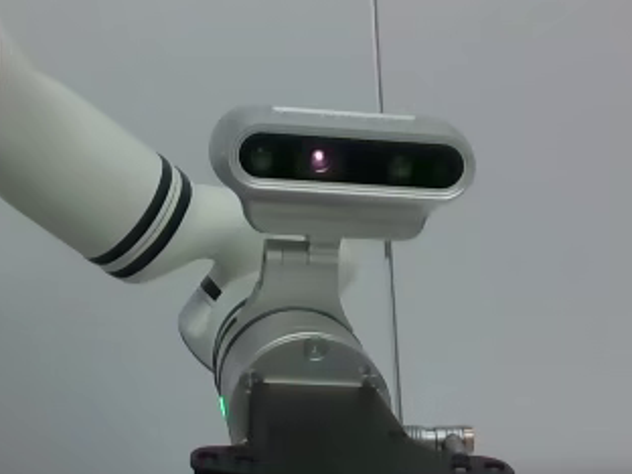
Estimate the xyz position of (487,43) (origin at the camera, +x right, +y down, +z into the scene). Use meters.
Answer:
(0.116, -0.132, 0.854)

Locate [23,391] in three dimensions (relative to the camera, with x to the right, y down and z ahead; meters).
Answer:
(-0.210, 0.111, 0.866)

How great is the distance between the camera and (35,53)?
0.829m

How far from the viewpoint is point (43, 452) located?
0.872m

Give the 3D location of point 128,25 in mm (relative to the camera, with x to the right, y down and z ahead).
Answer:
(-127, -144, 832)

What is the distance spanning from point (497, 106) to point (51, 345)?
35.5 centimetres

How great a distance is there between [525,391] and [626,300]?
9.5cm

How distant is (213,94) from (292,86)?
0.179 feet

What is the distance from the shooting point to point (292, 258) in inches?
19.05

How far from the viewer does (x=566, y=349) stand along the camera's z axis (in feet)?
2.894

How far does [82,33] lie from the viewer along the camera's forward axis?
83.0 cm

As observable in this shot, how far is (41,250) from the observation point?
2.810ft

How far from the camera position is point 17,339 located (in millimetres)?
862

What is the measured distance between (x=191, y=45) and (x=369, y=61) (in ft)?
0.402

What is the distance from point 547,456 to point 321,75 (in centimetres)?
31.6

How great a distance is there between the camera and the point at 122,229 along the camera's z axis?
529 mm

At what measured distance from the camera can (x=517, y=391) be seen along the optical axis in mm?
882

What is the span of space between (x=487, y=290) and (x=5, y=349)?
34.5cm
